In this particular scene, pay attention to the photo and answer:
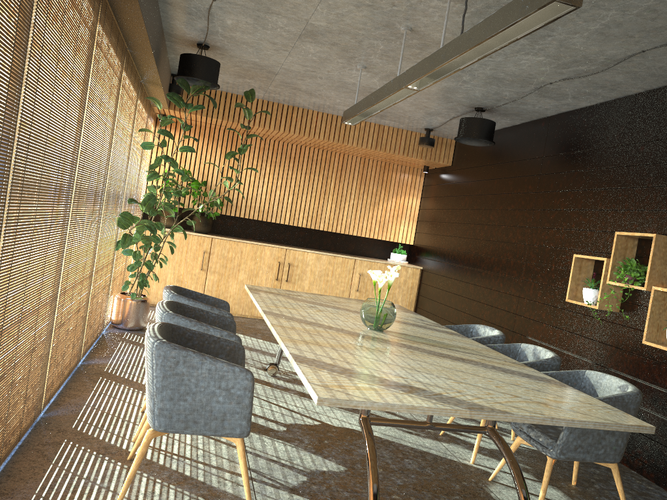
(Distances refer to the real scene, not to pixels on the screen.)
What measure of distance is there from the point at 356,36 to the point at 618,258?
3209mm

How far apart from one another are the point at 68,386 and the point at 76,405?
472mm

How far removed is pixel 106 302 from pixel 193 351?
4.12 metres

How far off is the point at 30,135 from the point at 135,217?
205 inches

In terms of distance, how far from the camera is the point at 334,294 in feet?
32.7

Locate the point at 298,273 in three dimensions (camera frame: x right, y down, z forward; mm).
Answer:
(-591, 392, 9794)

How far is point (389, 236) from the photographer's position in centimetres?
1082

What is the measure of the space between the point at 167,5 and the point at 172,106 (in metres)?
3.37

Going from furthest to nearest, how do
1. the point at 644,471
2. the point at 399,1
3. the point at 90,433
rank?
the point at 644,471 → the point at 399,1 → the point at 90,433

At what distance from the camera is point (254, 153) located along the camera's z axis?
10.3 m

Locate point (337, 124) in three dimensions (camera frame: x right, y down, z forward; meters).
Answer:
(0.06, -2.01, 9.23)

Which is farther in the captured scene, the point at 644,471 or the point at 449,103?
the point at 449,103

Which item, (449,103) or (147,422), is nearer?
(147,422)

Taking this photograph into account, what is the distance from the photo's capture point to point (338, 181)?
10465 millimetres

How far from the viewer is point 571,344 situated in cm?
612

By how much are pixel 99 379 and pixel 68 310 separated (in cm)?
93

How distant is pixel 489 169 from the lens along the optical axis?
844cm

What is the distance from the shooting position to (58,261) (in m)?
3.99

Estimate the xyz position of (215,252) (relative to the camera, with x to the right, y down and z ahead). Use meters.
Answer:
(-1.93, 0.05, 9.45)

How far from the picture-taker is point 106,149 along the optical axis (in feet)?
17.1

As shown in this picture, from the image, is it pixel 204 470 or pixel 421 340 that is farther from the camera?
pixel 421 340

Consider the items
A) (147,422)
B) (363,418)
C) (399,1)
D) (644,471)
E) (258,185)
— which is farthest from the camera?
(258,185)

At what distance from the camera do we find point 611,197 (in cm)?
586
